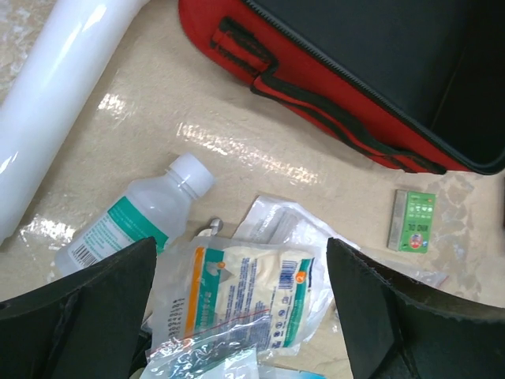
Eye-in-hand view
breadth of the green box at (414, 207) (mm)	38
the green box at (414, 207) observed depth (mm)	283
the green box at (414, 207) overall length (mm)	55
